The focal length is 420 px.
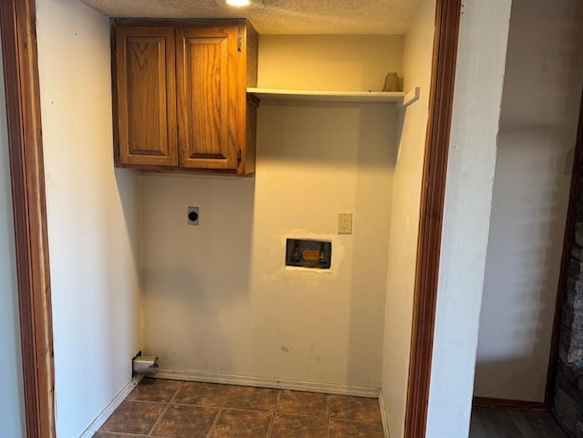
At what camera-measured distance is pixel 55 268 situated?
1.86 metres

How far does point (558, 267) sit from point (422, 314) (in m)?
1.46

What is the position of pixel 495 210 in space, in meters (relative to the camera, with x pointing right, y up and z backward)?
(1.18, 0.05, -2.44)

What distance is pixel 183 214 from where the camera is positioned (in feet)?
8.69

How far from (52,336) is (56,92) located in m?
1.05

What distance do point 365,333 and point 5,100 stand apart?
7.16 ft

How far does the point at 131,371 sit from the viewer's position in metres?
2.67

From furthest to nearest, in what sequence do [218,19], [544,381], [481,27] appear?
1. [544,381]
2. [218,19]
3. [481,27]

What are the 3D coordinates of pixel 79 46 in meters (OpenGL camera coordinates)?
(-0.99, 0.80, -1.97)

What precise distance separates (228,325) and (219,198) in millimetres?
819

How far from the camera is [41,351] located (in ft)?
5.64

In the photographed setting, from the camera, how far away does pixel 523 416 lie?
2.49 m

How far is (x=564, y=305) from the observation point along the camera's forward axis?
2.43m

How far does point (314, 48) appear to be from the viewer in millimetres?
2437

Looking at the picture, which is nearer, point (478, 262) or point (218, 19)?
point (478, 262)

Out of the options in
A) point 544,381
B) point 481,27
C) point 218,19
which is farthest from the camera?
point 544,381

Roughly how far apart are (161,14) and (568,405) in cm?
302

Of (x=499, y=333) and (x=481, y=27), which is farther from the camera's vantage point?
(x=499, y=333)

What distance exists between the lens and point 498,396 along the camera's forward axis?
2591 millimetres

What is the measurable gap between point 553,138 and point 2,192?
8.83 feet

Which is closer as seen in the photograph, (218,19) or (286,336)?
(218,19)

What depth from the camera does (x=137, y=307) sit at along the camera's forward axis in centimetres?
271

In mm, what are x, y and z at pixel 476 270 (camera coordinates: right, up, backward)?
(630, -174, -1444)
